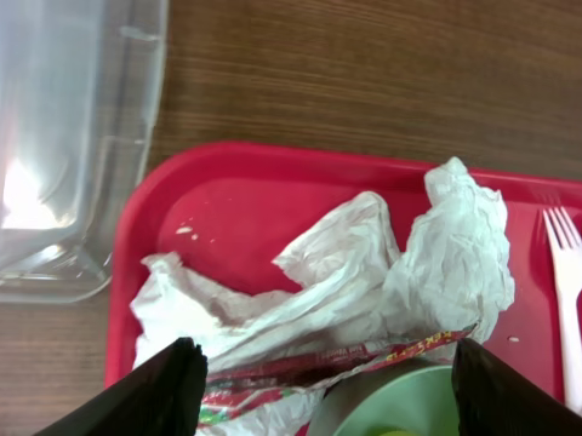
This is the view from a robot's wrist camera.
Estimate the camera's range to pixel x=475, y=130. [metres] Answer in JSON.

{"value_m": 0.216}

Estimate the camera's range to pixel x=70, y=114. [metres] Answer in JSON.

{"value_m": 0.173}

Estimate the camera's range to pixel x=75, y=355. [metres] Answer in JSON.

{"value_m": 0.179}

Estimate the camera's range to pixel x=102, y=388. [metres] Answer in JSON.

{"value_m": 0.181}

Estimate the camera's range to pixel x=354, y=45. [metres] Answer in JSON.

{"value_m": 0.202}

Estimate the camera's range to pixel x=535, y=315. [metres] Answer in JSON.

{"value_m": 0.223}

